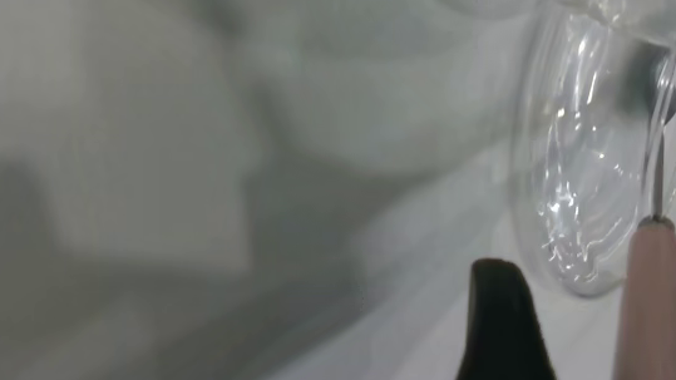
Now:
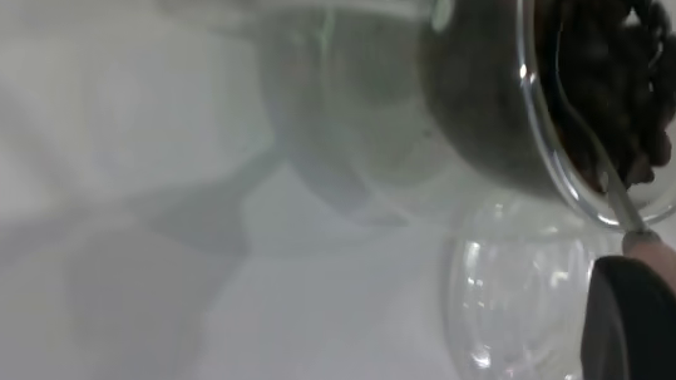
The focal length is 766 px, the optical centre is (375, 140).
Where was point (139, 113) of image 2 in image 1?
out of view
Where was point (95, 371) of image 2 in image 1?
out of view
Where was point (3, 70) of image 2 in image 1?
out of view
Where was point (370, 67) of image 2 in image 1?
out of view
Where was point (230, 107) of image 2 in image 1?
out of view
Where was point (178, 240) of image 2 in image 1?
out of view
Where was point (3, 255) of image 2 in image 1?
out of view
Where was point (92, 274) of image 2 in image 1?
out of view
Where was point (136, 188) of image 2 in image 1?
out of view
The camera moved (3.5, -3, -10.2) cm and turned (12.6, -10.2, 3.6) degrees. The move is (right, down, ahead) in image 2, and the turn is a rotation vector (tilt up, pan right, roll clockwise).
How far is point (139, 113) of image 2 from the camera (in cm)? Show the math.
Same point in image 1: out of view, so can't triangulate
Depth by eye ≈ 19.8 cm
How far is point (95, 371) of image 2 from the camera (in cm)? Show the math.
Same point in image 1: out of view, so can't triangulate
Depth by eye ≈ 18.9 cm
